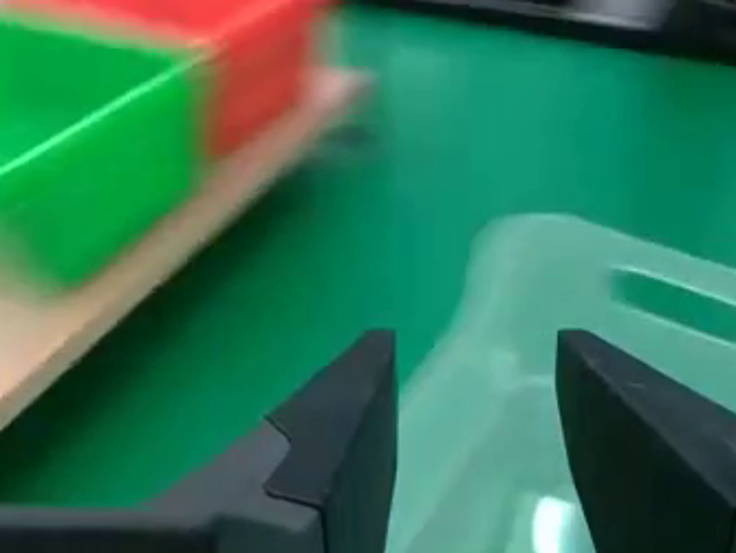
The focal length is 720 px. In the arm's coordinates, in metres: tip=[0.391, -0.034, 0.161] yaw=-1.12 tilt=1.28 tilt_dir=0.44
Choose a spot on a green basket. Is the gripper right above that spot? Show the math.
Green basket: at (18, 124)
Spot straight below the gripper: below the picture
Offset right in the picture: about -0.216 m
Offset up in the picture: about 0.266 m
Picture right, in the arm's axes = (cos(yaw), sin(yaw)) = (cos(-1.12), sin(-1.12)) = (0.436, -0.900)
Picture up, in the arm's axes = (-sin(yaw), cos(yaw)) = (0.900, 0.436)
Move = offset right * picture right + offset up * picture up = -0.216 * (0.436, -0.900) + 0.266 * (0.900, 0.436) = (0.145, 0.310) m
Goal = tip + move = (0.391, -0.034) + (0.145, 0.310) = (0.536, 0.276) m
Length of the move = sqrt(0.145^2 + 0.310^2) = 0.342 m
Lined up (within 0.02 m)? 0.342 >= 0.02, so no
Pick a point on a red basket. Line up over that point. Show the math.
Red basket: at (190, 3)
Spot straight below the gripper: below the picture
Offset right in the picture: about -0.144 m
Offset up in the picture: about 0.374 m
Picture right, in the arm's axes = (cos(yaw), sin(yaw)) = (cos(-1.12), sin(-1.12)) = (0.436, -0.900)
Picture up, in the arm's axes = (-sin(yaw), cos(yaw)) = (0.900, 0.436)
Move = offset right * picture right + offset up * picture up = -0.144 * (0.436, -0.900) + 0.374 * (0.900, 0.436) = (0.274, 0.293) m
Goal = tip + move = (0.391, -0.034) + (0.274, 0.293) = (0.665, 0.259) m
Length of the move = sqrt(0.274^2 + 0.293^2) = 0.401 m
Lined up before moving (within 0.02 m)? 0.401 >= 0.02, so no
